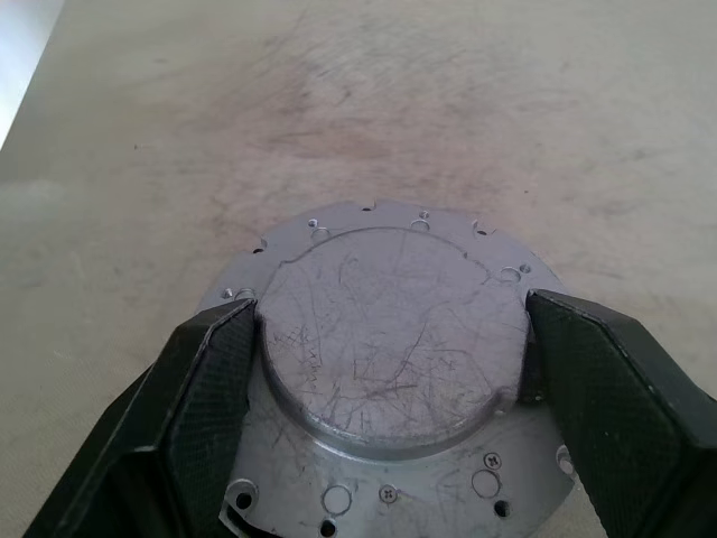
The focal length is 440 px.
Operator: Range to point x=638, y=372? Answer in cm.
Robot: 6.3 cm.
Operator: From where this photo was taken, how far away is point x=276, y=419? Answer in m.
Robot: 0.088 m.
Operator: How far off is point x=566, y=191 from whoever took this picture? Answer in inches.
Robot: 6.3 in.
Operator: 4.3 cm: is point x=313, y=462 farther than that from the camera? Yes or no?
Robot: Yes.
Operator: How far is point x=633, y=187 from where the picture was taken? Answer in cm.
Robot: 15.8 cm.
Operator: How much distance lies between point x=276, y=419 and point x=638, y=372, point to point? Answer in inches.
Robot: 2.5 in.
